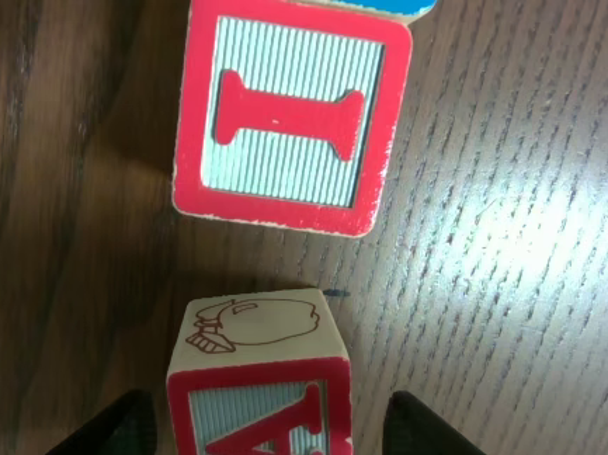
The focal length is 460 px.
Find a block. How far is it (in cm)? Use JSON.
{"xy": [257, 384], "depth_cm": 7.5}
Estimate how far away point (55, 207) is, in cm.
9.4
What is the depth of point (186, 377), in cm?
7.4
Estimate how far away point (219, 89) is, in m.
0.06
